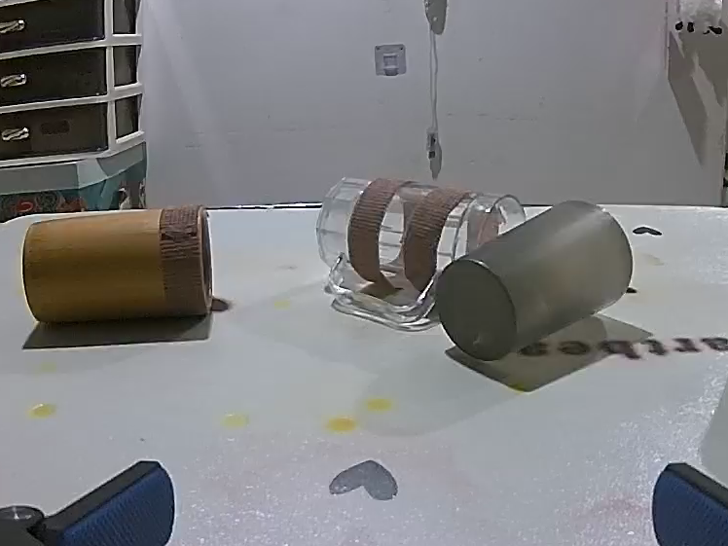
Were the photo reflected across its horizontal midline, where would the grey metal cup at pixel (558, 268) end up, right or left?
right
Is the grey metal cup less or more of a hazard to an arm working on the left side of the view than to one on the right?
less
